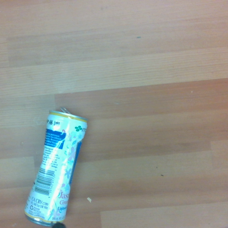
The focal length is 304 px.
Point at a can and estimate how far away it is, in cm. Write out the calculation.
Position in the image: (56, 171)
Edges: (42, 224), (69, 112)
Span in the image = sqrt((69 - 42)^2 + (224 - 112)^2) = 115 px
True span: about 14.1 cm
Depth = focal length * true span / span in the image = 304 * 14.1 / 115 = 37.3 cm
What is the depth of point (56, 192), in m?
0.380
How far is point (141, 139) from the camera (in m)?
0.419
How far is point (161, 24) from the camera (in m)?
0.430
